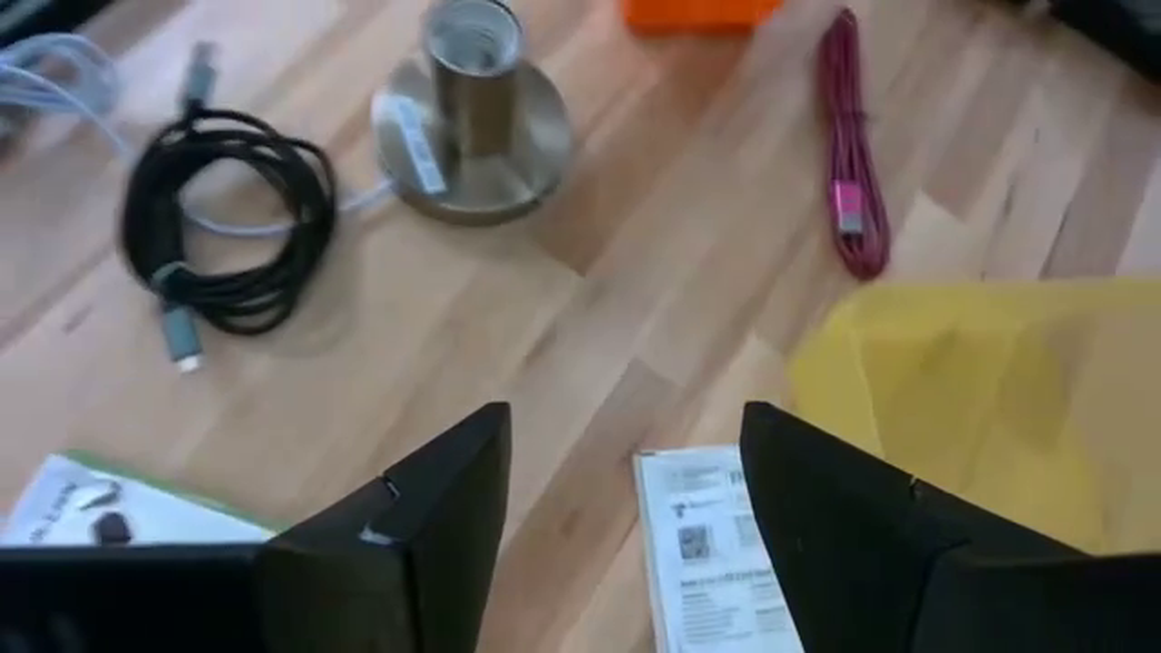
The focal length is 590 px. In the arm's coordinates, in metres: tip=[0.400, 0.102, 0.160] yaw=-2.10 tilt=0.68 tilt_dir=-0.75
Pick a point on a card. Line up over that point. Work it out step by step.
Card: at (712, 546)
Going straight down, the gripper lands at: (545, 486)
Offset right in the image ≈ 0.075 m
Offset up in the image ≈ -0.027 m
Image right, in the arm's axes = (cos(yaw), sin(yaw)) = (cos(-2.10), sin(-2.10)) = (-0.505, -0.863)
Image up, in the arm's axes = (-sin(yaw), cos(yaw)) = (0.863, -0.505)
Move = offset right × image right + offset up × image up = 0.075 × (-0.505, -0.863) + (-0.027) × (0.863, -0.505) = (-0.061, -0.051) m
Goal = tip + move = (0.400, 0.102) + (-0.061, -0.051) = (0.339, 0.051) m
Distance to move = √((-0.061)² + (-0.051)²) = 0.080 m
Lined up to begin with (within 0.02 m)? 0.080 ≥ 0.02, so no
